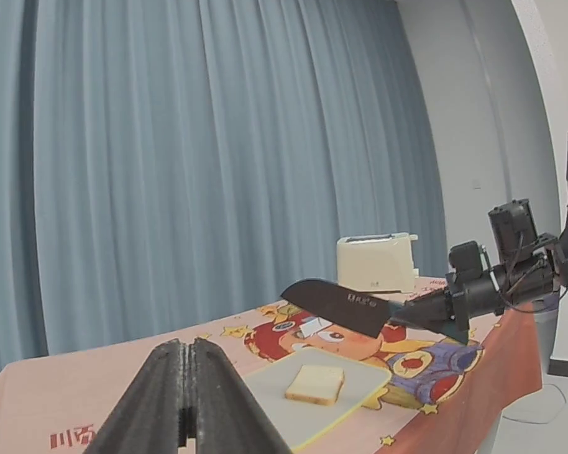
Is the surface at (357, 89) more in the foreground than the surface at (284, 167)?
No
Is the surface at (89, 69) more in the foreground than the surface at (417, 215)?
Yes
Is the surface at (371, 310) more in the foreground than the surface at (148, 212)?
Yes
